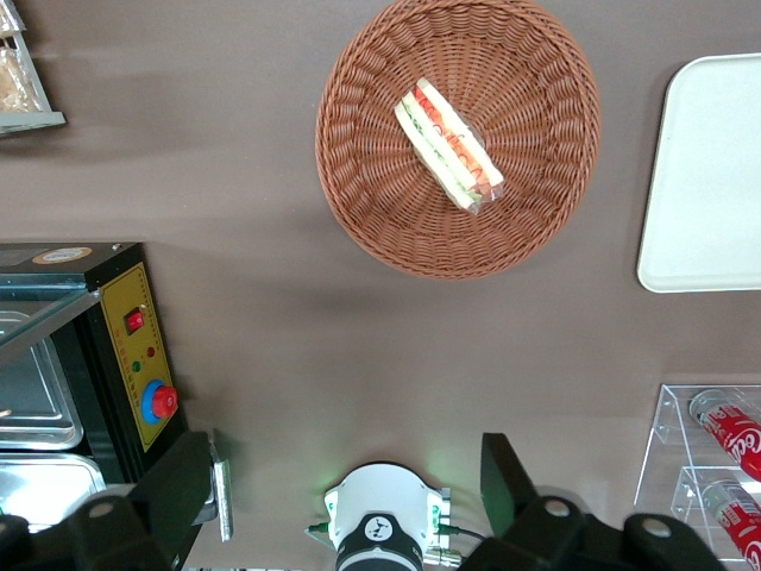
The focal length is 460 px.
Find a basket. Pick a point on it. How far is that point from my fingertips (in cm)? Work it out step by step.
Where the fingertips would meet: at (349, 439), depth ≈ 16.3 cm
Basket: at (501, 58), depth ≈ 48.3 cm
Forward = object depth - fingertip depth = 48.3 - 16.3 = 32.0 cm
Right of the fingertips ≈ 13.6 cm
Down from the fingertips ≈ -29.8 cm
Straight-line distance = sqrt(forward^2 + right^2 + down^2) = sqrt(32.0^2 + 13.6^2 + (-29.8)^2) = 45.8 cm
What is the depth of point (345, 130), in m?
0.51
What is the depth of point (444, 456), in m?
0.71
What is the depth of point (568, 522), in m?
0.10
